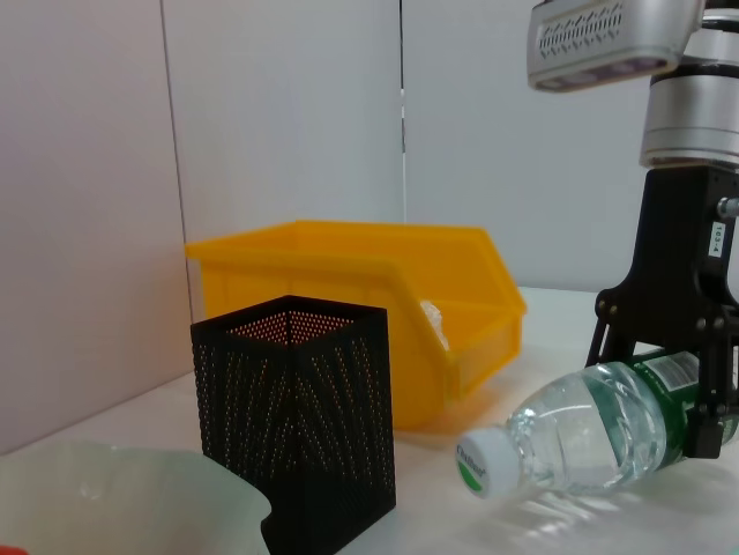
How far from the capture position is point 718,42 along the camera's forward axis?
0.333 metres

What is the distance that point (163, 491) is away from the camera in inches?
12.53

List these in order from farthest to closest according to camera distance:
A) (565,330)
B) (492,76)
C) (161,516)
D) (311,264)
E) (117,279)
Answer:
(492,76) > (565,330) > (117,279) > (311,264) > (161,516)

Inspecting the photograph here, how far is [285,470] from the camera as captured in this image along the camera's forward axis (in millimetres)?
320

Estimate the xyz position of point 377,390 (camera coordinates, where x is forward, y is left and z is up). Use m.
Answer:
(0.349, -0.008, -0.055)

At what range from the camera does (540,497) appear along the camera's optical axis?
0.379 metres

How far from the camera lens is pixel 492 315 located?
0.525 metres

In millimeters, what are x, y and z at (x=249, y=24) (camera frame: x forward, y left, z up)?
(638, 100, 230)

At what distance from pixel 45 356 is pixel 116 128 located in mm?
171

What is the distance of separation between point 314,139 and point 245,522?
0.518m

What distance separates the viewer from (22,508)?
32.8 centimetres

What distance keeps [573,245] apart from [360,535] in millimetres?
558

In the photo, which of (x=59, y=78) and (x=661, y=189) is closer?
(x=661, y=189)

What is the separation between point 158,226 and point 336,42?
0.319m

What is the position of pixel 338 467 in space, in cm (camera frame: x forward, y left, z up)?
(33.3, 1.1, -8.9)

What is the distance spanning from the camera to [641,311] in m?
0.364

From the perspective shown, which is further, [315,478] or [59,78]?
[59,78]

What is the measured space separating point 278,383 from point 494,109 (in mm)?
616

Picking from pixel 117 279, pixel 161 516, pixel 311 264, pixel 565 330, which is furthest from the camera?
pixel 565 330

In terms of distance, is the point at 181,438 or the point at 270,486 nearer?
the point at 270,486

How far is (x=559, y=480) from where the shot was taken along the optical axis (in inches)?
13.19

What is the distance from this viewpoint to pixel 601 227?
807mm

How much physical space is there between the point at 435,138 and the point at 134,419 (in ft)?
1.732
